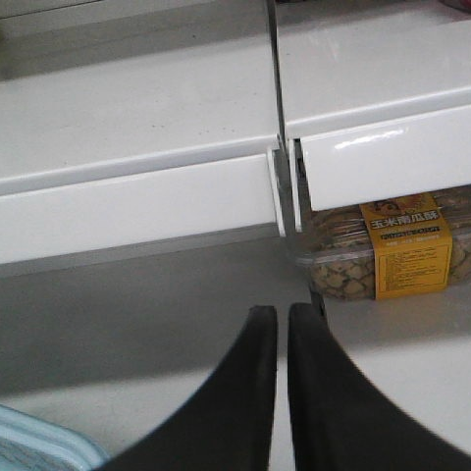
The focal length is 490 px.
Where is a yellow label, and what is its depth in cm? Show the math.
Pixel: (409, 231)
Edges: (374, 251), (450, 238)
Size in the image = sqrt((450 - 374)**2 + (251 - 238)**2) = 77 px
Physical size ~ 7.1 cm
Distance = focal length * physical size / size in the image = 490 * 7.1 / 77 = 45.2 cm
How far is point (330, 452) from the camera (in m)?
0.061
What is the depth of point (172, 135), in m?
0.218
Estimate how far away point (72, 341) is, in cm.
55.8
